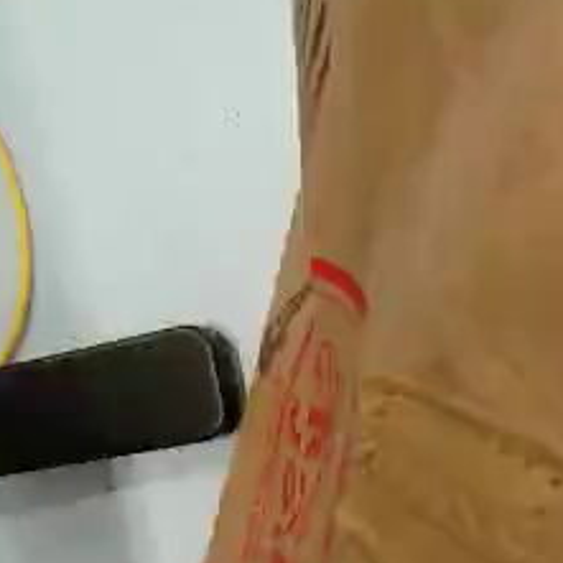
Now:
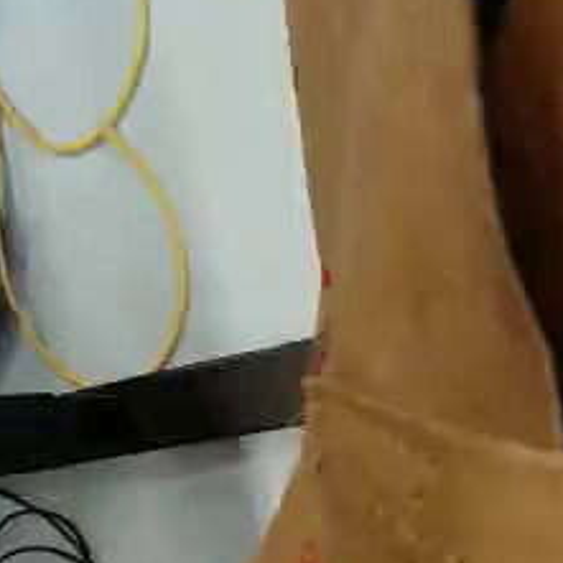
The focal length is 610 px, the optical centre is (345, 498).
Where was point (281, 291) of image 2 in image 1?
[152, 258]
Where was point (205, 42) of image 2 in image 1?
out of view
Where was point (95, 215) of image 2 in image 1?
out of view
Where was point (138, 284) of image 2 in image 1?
out of view
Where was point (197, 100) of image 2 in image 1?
out of view
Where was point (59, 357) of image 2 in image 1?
out of view
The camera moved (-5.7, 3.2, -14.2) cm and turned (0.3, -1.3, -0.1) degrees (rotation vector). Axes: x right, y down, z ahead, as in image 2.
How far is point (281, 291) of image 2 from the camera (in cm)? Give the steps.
In image 1: (152, 258)
Lens distortion: small
With the camera's turn undone = (152, 258) rotated by (-0.3, 1.3, 0.1) degrees = (168, 263)
Disparity in x = 168 - 281 = -113 px
Pixels from centre = 168 - 345 = -177 px
Depth = (focal length * move right - pixels from centre * move ahead) / disparity = (610 * (-5.7) - (-177) * (-14.2)) / (-113) = (-3477 - 2513.4) / (-113) = -5990.4 / (-113) = 53.0 cm
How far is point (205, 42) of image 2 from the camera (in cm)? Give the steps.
In image 1: out of view, so can't triangulate
Depth ≈ 50.5 cm
